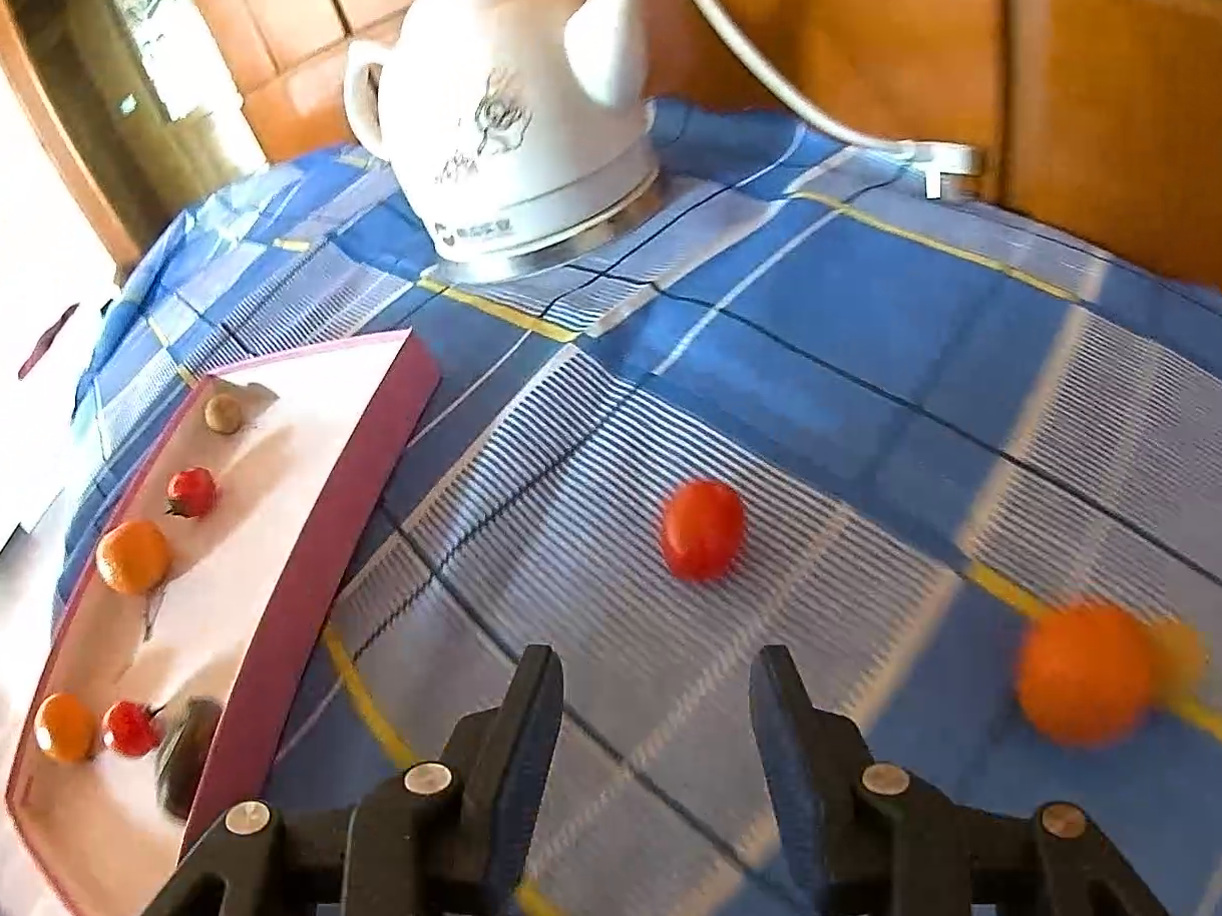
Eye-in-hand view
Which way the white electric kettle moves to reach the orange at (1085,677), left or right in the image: right.
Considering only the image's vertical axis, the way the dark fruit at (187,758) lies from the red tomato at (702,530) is down.
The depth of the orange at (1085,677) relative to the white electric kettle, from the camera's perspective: closer.
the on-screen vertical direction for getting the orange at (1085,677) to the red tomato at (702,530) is up
